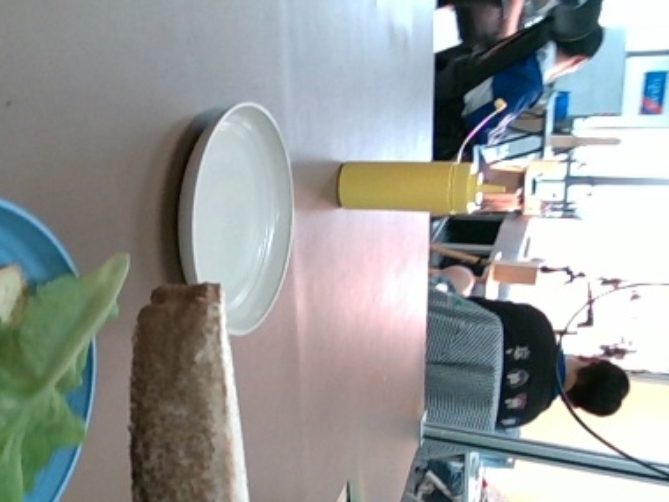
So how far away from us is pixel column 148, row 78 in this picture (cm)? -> 48.7 centimeters
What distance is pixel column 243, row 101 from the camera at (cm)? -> 63.5 centimeters
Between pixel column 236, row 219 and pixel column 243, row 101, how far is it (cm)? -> 10.9 centimeters
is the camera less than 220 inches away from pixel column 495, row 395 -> yep
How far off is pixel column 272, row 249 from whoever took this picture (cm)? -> 68.5 centimeters
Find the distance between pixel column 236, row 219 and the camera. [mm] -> 626 millimeters
